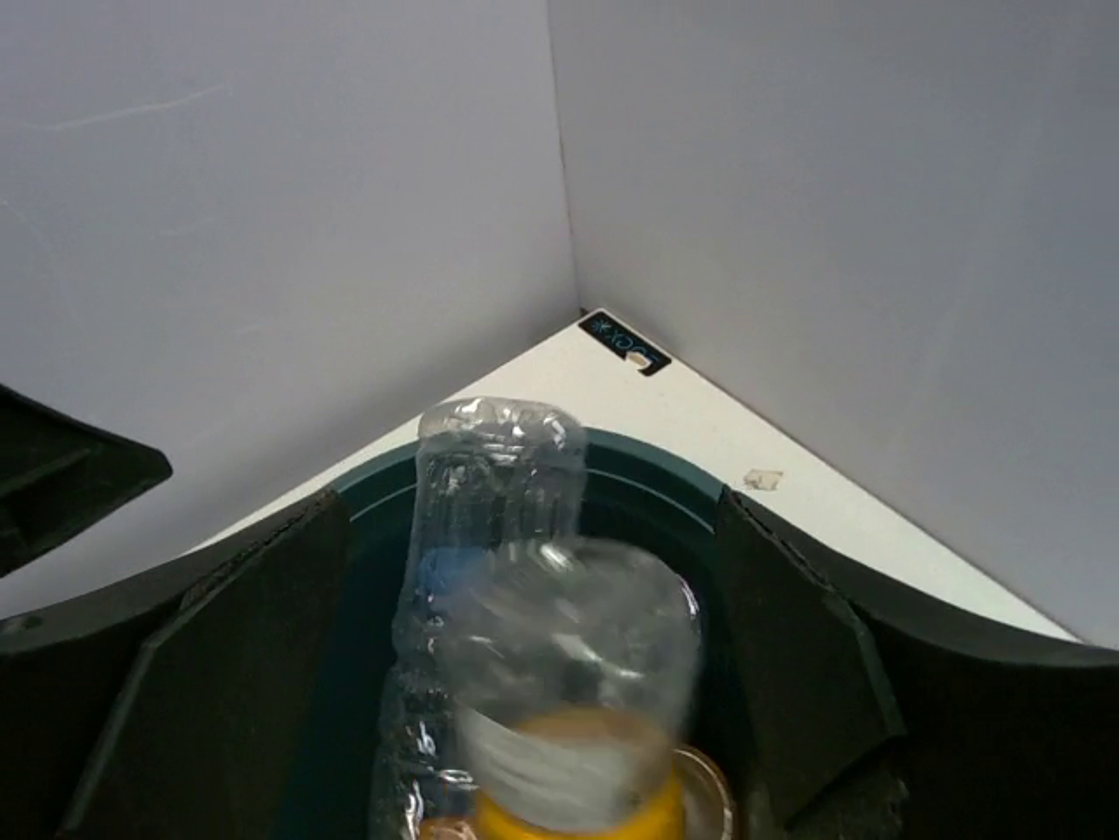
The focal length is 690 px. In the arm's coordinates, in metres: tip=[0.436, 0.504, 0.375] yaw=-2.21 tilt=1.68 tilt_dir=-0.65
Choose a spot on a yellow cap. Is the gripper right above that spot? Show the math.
Yellow cap: at (667, 812)
Going straight down, the gripper lands at: (583, 773)
Gap right in the image ≈ 0.033 m
Gap up in the image ≈ 0.002 m
Image right, in the arm's axes = (cos(yaw), sin(yaw)) = (cos(-2.21), sin(-2.21)) = (-0.597, -0.803)
Image up, in the arm's axes = (-sin(yaw), cos(yaw)) = (0.803, -0.597)
Move = gap right × image right + gap up × image up = 0.033 × (-0.597, -0.803) + 0.002 × (0.803, -0.597) = (-0.018, -0.028) m
Goal = tip + move = (0.436, 0.504) + (-0.018, -0.028) = (0.418, 0.476) m
Distance to move = √((-0.018)² + (-0.028)²) = 0.033 m
Lined up (within 0.02 m)? 0.033 ≥ 0.02, so no
